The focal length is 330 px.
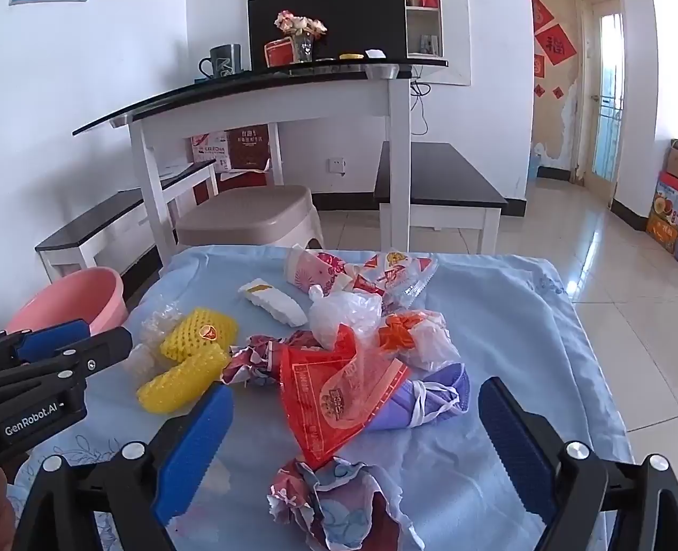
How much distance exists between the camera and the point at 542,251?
1.479 m

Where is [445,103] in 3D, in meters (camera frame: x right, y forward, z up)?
(0.555, 1.533, 0.930)

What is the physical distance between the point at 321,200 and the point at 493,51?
1357 mm

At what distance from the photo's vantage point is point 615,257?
140.3 cm

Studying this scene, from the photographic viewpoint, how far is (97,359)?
135 millimetres

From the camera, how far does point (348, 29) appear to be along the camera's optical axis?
117.8 cm

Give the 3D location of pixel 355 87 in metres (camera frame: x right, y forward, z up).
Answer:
(0.028, 0.554, 0.357)

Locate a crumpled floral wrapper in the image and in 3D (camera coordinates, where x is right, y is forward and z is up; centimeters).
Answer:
(349, 511), at (0.5, 15.4, -13.5)

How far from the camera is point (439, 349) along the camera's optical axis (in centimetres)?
24.7

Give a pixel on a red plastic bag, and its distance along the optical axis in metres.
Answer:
(333, 393), 0.225 metres

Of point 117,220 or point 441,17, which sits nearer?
point 117,220

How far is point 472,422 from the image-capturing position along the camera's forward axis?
0.216 m

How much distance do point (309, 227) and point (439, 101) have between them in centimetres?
128.3

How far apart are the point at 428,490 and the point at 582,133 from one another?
3440 mm

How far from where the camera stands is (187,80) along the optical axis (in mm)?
1592

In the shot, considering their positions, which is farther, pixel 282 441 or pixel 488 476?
pixel 282 441

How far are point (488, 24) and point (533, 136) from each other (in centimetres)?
161.3

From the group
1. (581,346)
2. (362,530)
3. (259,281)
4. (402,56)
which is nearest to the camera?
(362,530)

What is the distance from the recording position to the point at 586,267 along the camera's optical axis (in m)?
1.340
